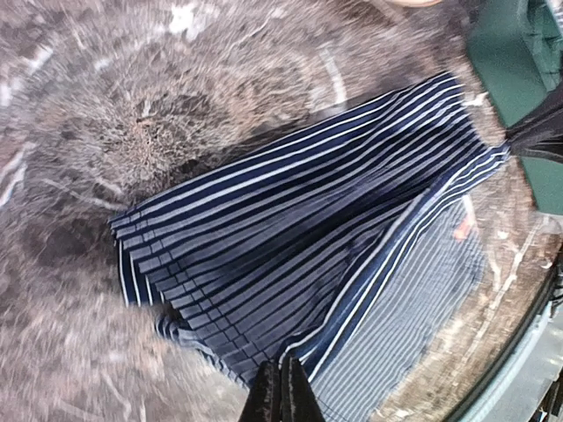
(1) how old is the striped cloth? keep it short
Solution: Can't tell from a photo
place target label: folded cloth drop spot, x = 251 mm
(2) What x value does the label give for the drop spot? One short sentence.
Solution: The label gives x as 251 mm.
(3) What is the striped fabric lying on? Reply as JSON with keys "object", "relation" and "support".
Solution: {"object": "striped fabric", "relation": "on", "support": "brown marbled surface"}
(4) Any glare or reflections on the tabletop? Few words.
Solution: Yes, some bright reflections on the left
(5) Is the surface at x=459, y=75 more remote from the camera than the cloth at x=290, y=247? Format: JSON
Solution: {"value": true}
